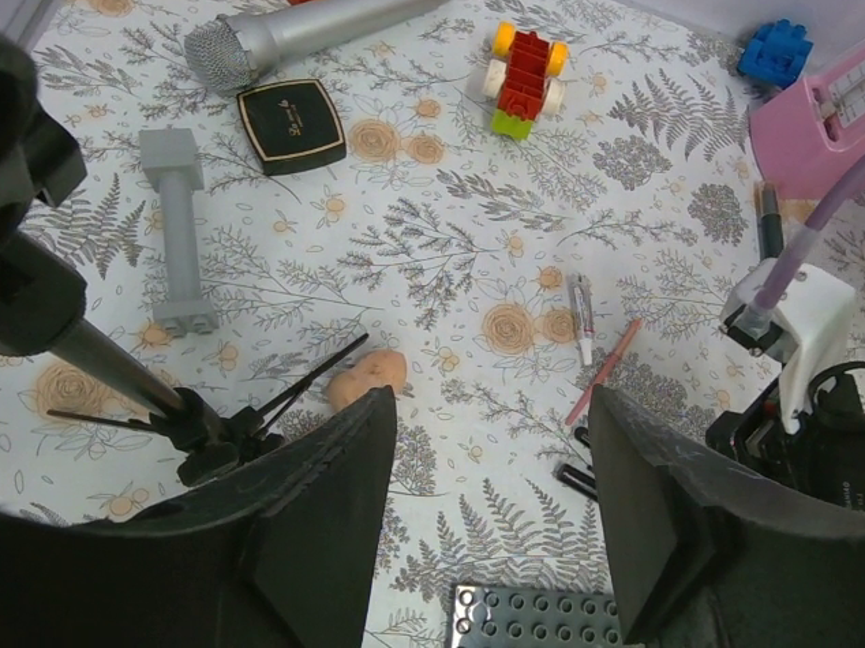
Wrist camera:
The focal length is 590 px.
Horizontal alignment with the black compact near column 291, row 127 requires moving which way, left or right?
Left

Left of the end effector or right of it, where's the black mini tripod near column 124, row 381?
Left

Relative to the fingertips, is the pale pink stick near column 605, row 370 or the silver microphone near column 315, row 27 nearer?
The pale pink stick

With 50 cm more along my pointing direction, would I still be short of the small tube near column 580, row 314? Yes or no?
No

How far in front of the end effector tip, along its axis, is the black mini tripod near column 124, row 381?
1.3 cm

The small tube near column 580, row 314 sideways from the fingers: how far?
6.2 cm right

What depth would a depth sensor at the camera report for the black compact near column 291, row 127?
42.3 cm

